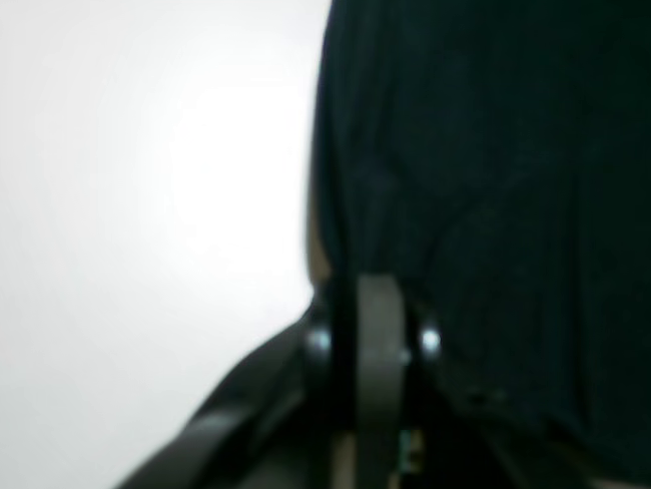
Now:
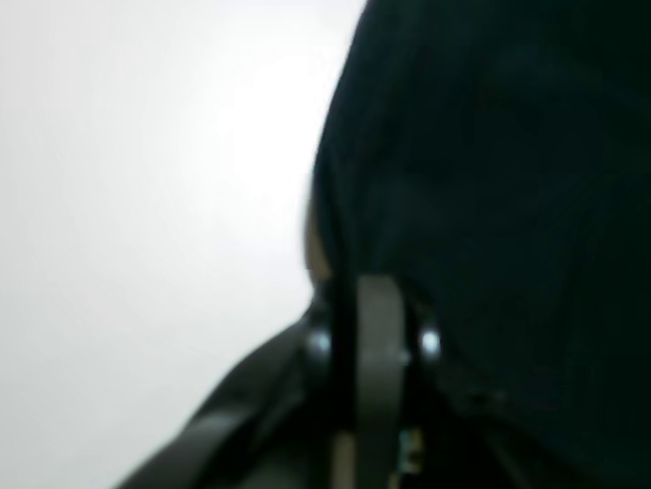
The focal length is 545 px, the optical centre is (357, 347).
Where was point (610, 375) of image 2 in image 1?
[576, 430]
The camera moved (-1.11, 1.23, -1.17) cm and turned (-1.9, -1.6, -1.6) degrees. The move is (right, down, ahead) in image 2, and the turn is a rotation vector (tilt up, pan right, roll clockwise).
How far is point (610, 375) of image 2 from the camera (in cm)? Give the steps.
Match in image 1: (576, 430)
Lens distortion: small
Without the rotation = (576, 430) rotated by (1.9, 1.6, 1.6) degrees = (591, 419)
Parallax in y = 419 - 375 = 44 px
Pixels from centre = 419 - 347 = 72 px
Depth = (focal length × move down - pixels from centre × move ahead) / parallax = (545 × 1.23 - 72 × (-1.17)) / 44 = (670.35 - (-84.24)) / 44 = 754.59 / 44 = 17.1 cm
